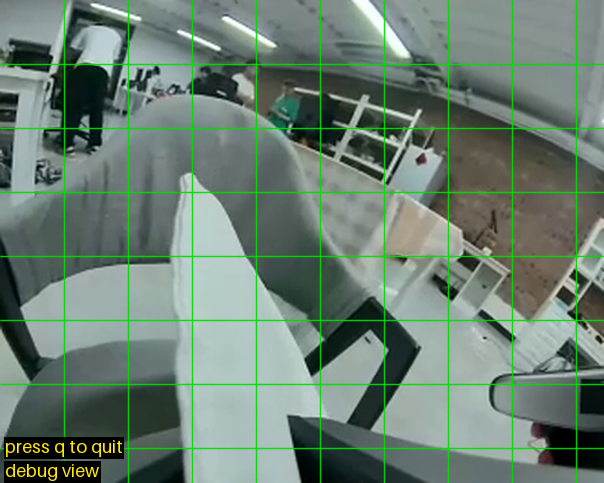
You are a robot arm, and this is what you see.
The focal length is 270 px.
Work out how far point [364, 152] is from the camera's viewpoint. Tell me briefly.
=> 4.73 m.
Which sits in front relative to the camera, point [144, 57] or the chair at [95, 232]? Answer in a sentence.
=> I'd say the chair at [95, 232].
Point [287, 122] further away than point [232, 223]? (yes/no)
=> yes
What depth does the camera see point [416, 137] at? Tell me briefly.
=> About 4.41 m.
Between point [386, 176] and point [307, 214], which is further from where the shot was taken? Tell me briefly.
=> point [386, 176]
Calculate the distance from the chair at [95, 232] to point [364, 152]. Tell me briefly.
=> Estimated: 4.86 m.
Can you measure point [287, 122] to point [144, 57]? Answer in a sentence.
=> It's about 4.00 m.
